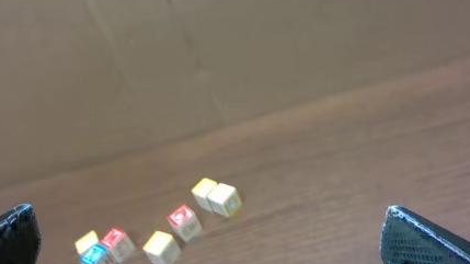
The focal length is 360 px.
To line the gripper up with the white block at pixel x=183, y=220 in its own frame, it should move 35 millimetres to the left and 273 millimetres down.
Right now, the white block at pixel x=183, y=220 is 396 millimetres from the gripper tips.
